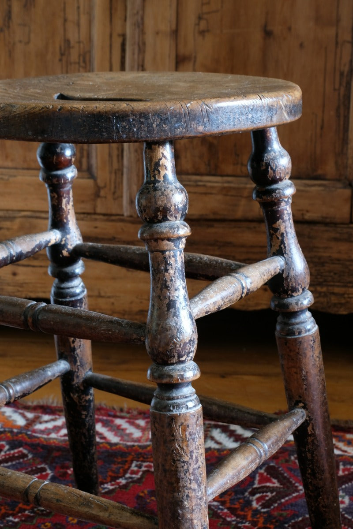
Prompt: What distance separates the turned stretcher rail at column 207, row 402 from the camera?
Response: 1.23m

